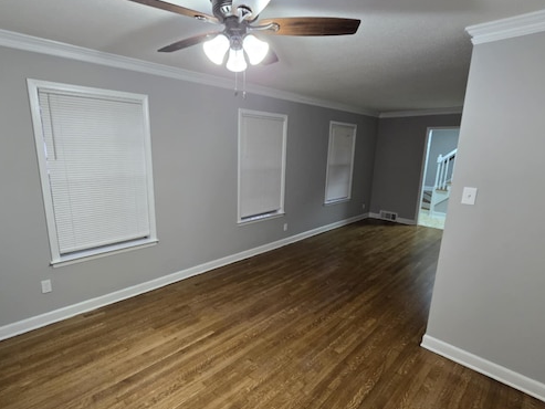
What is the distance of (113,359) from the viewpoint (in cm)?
211

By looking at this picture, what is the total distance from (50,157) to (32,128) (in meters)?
0.24

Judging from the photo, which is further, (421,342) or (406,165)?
(406,165)

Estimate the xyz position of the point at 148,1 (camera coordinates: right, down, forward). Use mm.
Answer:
(-503, -817, 1190)

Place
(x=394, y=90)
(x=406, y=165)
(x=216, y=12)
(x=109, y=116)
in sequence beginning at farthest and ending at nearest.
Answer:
(x=406, y=165)
(x=394, y=90)
(x=109, y=116)
(x=216, y=12)

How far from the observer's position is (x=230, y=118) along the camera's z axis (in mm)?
3602

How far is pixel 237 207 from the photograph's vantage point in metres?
3.90

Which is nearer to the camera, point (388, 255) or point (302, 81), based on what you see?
point (302, 81)

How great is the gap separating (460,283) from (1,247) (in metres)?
3.50

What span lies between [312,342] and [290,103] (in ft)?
10.7

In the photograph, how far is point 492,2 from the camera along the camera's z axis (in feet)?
5.36

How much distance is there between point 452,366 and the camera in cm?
223

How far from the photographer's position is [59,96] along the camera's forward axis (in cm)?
232

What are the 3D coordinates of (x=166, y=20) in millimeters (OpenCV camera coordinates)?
(-669, -1147, 1845)

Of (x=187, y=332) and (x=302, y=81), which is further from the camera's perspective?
(x=302, y=81)

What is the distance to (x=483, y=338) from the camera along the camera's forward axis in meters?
2.17

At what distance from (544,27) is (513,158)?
2.42 ft

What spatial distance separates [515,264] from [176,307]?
2.75m

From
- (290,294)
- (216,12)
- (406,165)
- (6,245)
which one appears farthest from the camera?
(406,165)

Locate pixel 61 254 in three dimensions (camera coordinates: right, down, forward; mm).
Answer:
(-1881, 451, 2508)

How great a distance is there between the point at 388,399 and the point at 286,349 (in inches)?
30.3

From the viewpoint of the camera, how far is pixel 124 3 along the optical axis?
1.65 metres

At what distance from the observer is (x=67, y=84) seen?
2.34 m
